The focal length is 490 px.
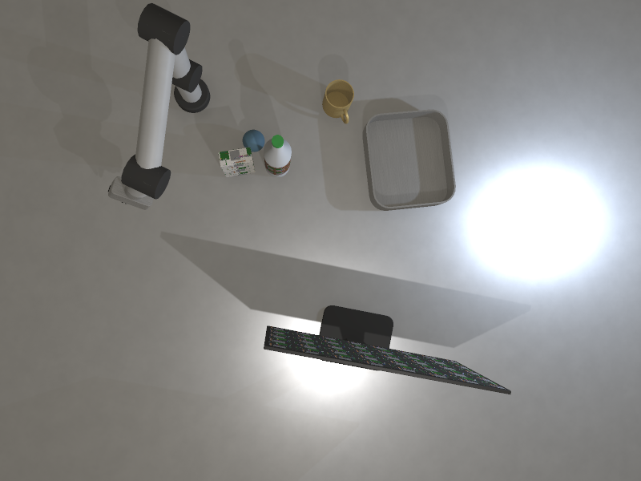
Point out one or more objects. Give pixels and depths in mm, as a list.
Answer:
- bottle (277, 156): 1297 mm
- box (236, 162): 1342 mm
- monitor (369, 355): 1173 mm
- mug (338, 98): 1542 mm

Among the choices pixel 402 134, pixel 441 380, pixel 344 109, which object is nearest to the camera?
pixel 441 380

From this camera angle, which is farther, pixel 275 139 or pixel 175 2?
pixel 175 2

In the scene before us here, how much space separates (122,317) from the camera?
145.5 centimetres

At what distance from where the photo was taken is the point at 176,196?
4.878 feet

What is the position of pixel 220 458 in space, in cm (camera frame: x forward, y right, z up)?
(146.1, -29.6, -64.6)

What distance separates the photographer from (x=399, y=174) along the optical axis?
154.9 cm

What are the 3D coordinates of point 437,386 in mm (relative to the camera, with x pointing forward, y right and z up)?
(1530, 362, -452)

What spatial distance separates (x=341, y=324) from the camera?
4.929 ft

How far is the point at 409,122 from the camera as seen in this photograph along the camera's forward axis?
61.42 inches

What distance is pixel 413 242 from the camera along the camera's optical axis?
154.5 cm

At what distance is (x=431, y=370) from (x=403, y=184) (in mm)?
634

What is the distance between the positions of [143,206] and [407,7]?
40.77 inches

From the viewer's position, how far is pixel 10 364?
55.95 inches

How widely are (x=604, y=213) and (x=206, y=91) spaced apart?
1.326m

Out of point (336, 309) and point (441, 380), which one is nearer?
point (441, 380)

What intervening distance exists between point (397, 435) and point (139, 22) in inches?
51.87

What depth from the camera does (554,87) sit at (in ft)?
5.290
